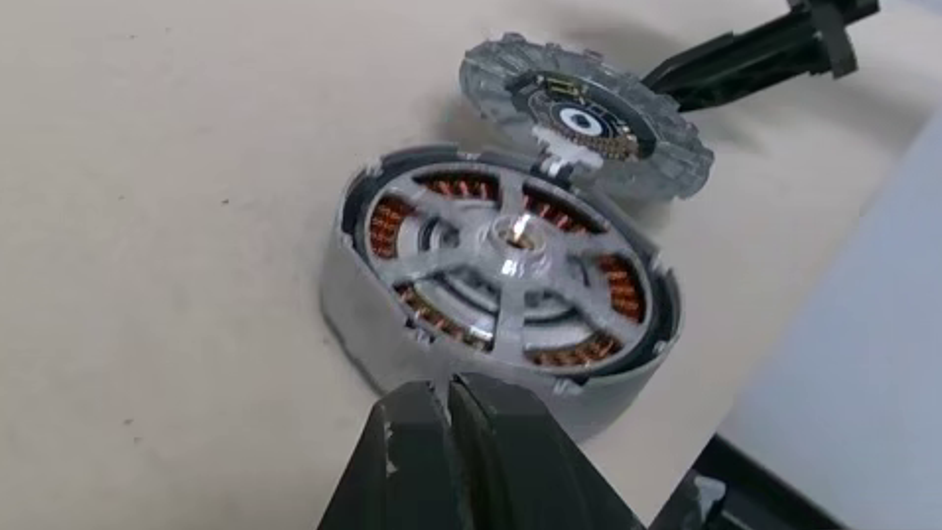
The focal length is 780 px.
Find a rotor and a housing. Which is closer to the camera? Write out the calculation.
Rotor: pixel (517, 257), depth ≈ 20.0 cm
Housing: pixel (375, 302), depth ≈ 17.9 cm
Comparison: 17.9 < 20.0
Closer to the camera: housing
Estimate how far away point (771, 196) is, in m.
0.30
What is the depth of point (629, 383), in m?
0.18
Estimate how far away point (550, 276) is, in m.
0.20
